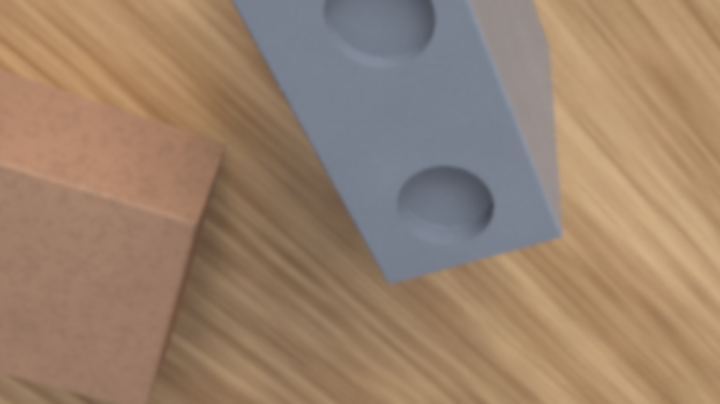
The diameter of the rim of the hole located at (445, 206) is 18 millimeters.
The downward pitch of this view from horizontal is 53°.
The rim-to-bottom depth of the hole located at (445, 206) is 6 millimeters.
